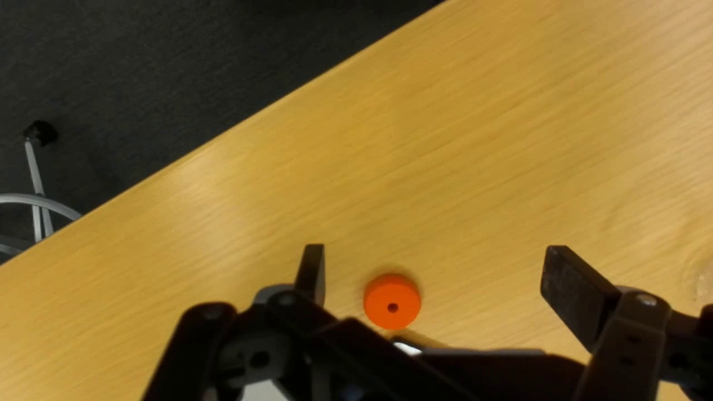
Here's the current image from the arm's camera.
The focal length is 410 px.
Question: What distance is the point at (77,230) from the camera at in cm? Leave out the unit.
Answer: 25.5

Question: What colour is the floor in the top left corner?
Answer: The floor there is dark grey, almost black.

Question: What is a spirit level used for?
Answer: It is used to check whether a surface is perfectly horizontal or vertical.

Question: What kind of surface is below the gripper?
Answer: It is a light, wood-grained surface, like a tabletop.

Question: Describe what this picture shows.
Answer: A black gripper is open above a light wooden surface with a small round orange object between its fingers, and a dark floor is visible at the upper left.

